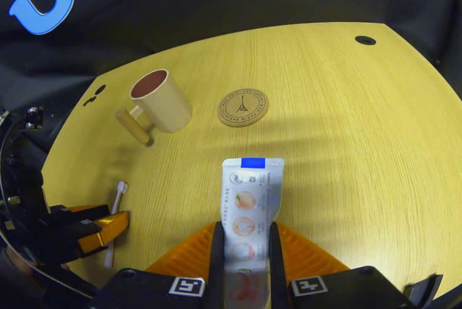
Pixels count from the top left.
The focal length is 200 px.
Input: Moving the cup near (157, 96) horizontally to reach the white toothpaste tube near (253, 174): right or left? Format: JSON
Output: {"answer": "right"}
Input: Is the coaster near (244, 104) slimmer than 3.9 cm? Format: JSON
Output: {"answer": false}
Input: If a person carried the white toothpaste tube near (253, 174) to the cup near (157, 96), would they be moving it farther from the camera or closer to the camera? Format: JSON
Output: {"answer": "farther"}
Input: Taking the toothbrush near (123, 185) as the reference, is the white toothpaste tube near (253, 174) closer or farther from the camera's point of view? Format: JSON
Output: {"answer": "closer"}
